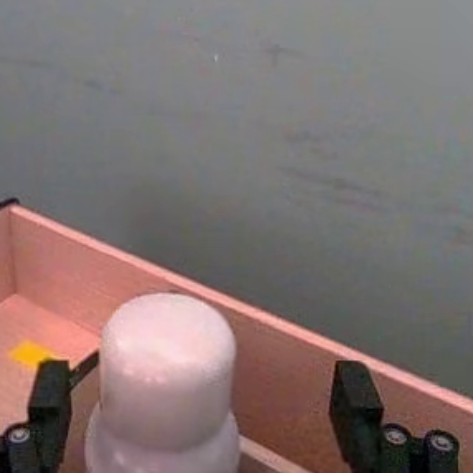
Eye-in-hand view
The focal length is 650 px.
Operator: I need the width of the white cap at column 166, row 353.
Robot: Roughly 3.3 centimeters.
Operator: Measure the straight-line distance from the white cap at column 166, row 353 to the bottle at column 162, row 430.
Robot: Roughly 2.0 centimeters.
